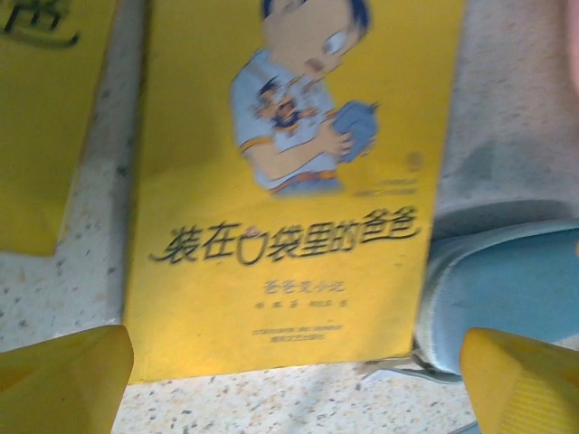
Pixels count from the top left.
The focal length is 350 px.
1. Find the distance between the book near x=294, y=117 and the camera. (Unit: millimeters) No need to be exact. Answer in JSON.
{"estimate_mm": 149}
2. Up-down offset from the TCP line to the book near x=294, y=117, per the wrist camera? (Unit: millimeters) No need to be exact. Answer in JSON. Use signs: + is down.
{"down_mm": -43}
